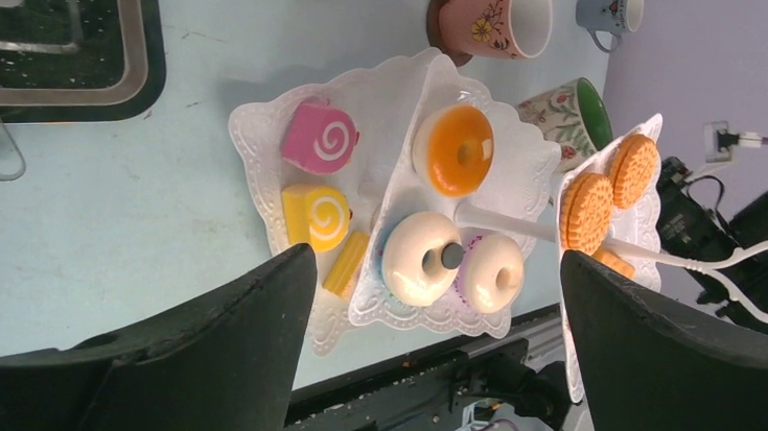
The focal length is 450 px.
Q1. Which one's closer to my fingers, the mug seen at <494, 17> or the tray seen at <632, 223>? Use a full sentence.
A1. If you compare the mug seen at <494, 17> and the tray seen at <632, 223>, the one nearest the gripper jaws is the tray.

